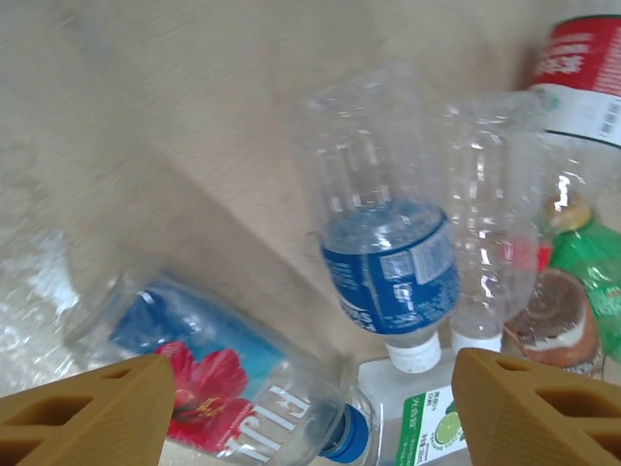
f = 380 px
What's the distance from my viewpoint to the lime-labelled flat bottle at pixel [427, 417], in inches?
9.0
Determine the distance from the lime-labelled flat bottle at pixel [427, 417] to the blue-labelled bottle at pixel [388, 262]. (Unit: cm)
12.4
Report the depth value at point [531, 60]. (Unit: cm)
26.3
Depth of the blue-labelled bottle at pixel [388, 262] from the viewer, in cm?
16.5
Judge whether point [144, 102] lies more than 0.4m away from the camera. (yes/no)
No
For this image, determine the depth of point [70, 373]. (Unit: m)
0.170
